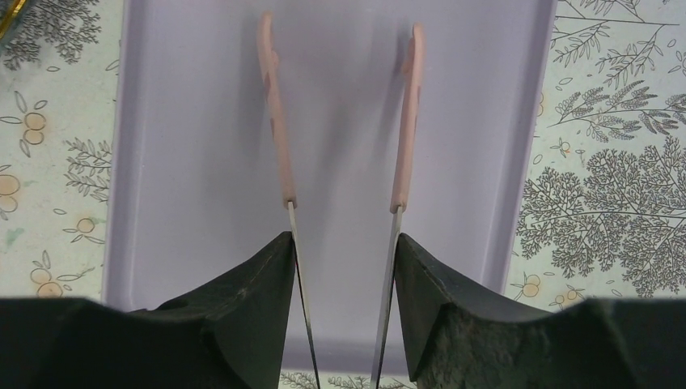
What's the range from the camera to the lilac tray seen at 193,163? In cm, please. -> 19 centimetres, roughly.
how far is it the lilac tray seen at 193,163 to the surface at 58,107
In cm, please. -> roughly 7 centimetres
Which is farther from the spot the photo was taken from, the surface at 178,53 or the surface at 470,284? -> The surface at 178,53 is further away.
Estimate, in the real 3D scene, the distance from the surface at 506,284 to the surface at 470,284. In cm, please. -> approx 15 centimetres
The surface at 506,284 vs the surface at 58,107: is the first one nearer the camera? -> No.
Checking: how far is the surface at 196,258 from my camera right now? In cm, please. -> I'd say 19 centimetres.
